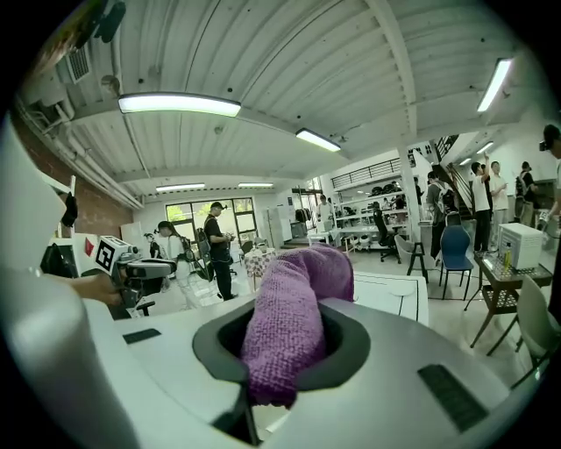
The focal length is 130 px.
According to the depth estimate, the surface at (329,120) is 232 centimeters from the camera.
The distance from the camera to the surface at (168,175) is 283 centimeters.
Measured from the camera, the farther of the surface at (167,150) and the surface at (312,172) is the surface at (312,172).
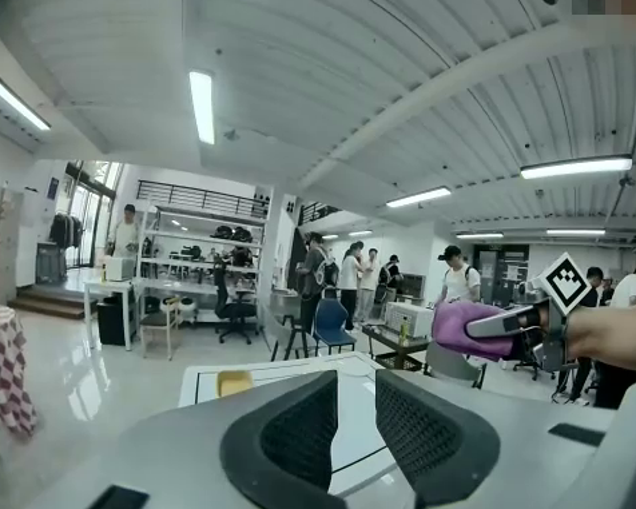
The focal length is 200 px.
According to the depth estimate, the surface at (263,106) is 245 centimeters from the camera.
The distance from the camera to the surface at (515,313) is 18 centimeters.
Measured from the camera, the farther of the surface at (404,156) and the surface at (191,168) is the surface at (191,168).
